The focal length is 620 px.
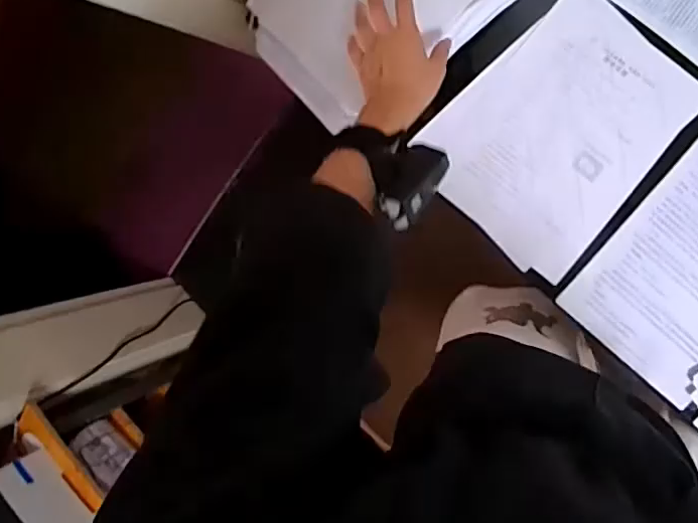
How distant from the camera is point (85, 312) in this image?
1.17 metres

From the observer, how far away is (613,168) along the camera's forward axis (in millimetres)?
649

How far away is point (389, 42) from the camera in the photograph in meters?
0.58

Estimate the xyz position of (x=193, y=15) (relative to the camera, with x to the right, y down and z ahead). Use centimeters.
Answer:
(-20.8, -29.8, 71.7)

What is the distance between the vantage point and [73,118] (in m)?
1.40

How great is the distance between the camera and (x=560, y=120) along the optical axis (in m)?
0.67

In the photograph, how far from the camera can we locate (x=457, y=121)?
2.350 feet

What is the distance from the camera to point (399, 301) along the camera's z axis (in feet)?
3.40

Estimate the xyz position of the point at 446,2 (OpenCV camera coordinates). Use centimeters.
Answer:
(10.1, -29.5, 65.6)

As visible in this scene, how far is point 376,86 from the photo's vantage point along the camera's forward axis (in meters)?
0.56

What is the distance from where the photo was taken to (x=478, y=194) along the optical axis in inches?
28.18
